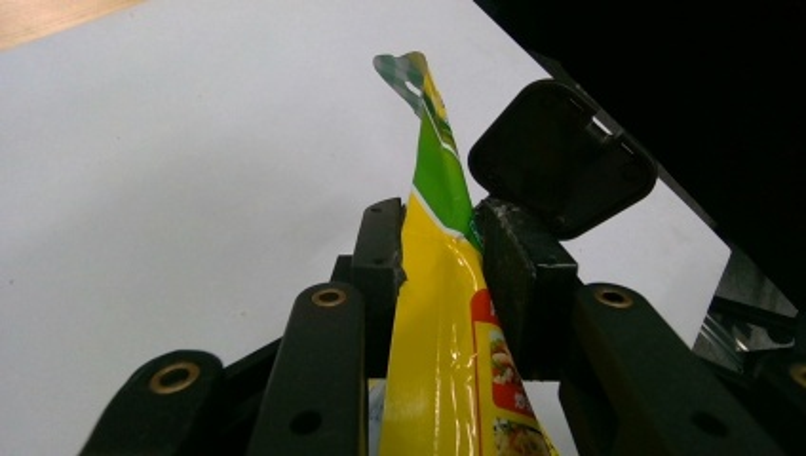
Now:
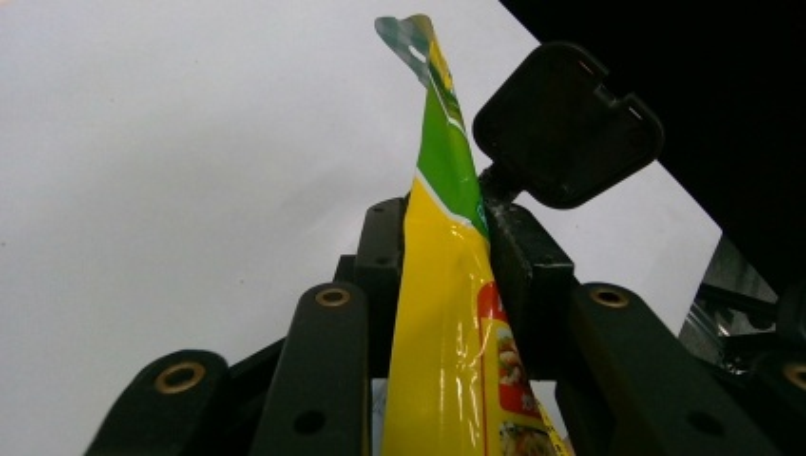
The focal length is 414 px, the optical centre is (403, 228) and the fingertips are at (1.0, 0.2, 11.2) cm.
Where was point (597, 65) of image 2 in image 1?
[587, 103]
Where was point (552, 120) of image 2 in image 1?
[545, 154]
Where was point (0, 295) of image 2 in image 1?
[1, 323]
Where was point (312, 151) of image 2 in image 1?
[313, 181]
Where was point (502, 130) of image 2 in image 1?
[497, 163]
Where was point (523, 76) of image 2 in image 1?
[515, 113]
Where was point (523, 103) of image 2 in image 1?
[516, 138]
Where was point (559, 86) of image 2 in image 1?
[551, 122]
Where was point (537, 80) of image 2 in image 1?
[528, 117]
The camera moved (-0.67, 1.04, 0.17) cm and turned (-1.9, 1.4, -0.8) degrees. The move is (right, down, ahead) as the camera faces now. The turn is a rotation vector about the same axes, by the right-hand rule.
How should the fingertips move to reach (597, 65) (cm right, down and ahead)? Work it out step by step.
In image 1: (587, 103)
Lens distortion: small
Without the rotation = (587, 103) rotated by (1.9, -1.4, 0.8) degrees = (579, 92)
Shift in y = 92 - 65 = 27 px
Pixels from centre = 92 - 228 = -136 px
Depth = (focal length · move down - pixels from centre · move ahead) / shift = (414 · 1.04 - (-136) · 0.17) / 27 = (430.56 - (-23.12)) / 27 = 453.68 / 27 = 16.8 cm
Right of the camera ≈ 8.0 cm
Down from the camera ≈ -6.7 cm
Offset = (right, down, depth) - fingertips = (8.0, -6.7, 16.8) - (1.0, 0.2, 11.2) = (7.0, -6.9, 5.6) cm
Is that point where the fingertips would close? no
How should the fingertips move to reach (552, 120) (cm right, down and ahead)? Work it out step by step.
In image 1: (545, 154)
Lens distortion: small
Without the rotation = (545, 154) rotated by (1.9, -1.4, 0.8) degrees = (536, 142)
Shift in y = 142 - 120 = 22 px
Pixels from centre = 142 - 228 = -86 px
Depth = (focal length · move down - pixels from centre · move ahead) / shift = (414 · 1.04 - (-86) · 0.17) / 22 = (430.56 - (-14.62)) / 22 = 445.18 / 22 = 20.2 cm
Right of the camera = (x - centre x) · depth / focal length = (552 - 403) · 20.2 / 414 = 7.3 cm
Down from the camera = (y - centre y) · depth / focal length = (120 - 228) · 20.2 / 414 = -5.3 cm
Offset = (right, down, depth) - fingertips = (7.3, -5.3, 20.2) - (1.0, 0.2, 11.2) = (6.3, -5.5, 9.0) cm
Is that point where the fingertips would close? no
